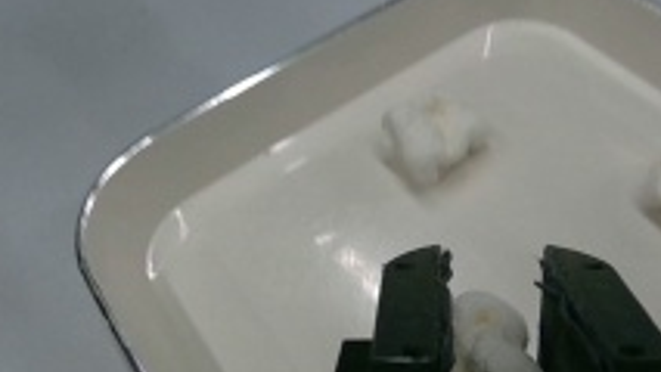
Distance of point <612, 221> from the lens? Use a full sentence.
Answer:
From the viewpoint of this photo, point <612, 221> is 0.148 metres away.
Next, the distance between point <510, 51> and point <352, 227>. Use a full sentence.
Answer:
The estimated distance from point <352, 227> to point <510, 51> is 0.074 metres.
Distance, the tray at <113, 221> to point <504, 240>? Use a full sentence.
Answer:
The Euclidean distance from the tray at <113, 221> to point <504, 240> measures 0.091 metres.
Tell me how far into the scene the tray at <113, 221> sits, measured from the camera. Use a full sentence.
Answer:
The tray at <113, 221> sits 0.167 metres from the camera.
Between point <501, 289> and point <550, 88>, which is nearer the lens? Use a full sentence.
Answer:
Point <550, 88> and point <501, 289> differ in depth, and the closer of them is point <501, 289>.
